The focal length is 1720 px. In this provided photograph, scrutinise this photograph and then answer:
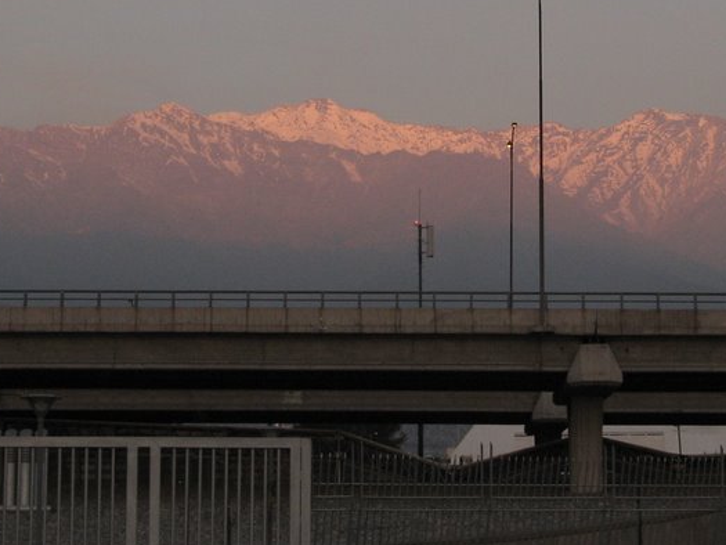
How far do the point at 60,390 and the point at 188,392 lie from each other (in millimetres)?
6230

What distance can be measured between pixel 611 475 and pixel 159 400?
51826 mm

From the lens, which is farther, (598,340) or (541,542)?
(598,340)

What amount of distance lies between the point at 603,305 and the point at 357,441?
41.4m

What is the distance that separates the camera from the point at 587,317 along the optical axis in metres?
60.1

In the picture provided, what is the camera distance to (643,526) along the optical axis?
22.4m

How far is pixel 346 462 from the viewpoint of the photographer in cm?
2088

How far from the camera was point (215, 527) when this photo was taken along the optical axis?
735 inches

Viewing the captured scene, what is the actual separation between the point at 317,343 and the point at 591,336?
9.61 m

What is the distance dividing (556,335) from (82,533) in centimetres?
4316

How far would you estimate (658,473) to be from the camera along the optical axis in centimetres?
2353

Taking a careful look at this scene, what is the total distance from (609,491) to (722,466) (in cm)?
193

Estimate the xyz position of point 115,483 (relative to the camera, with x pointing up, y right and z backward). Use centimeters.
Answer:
(-219, -257, -1811)

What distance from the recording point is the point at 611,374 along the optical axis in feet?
196

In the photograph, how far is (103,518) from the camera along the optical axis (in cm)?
1837

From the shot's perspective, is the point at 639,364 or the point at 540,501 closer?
the point at 540,501

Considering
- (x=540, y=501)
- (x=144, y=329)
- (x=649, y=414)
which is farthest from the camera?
(x=649, y=414)

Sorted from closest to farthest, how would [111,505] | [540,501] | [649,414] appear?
1. [111,505]
2. [540,501]
3. [649,414]

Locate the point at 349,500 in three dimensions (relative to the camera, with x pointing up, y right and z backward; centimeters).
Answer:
(-273, -16, -2079)

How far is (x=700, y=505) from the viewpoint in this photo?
22417 mm

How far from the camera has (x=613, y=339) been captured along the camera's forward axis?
2384 inches

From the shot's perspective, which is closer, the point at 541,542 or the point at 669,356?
the point at 541,542

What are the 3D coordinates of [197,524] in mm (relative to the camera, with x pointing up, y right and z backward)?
(-2693, -1770, -18573)
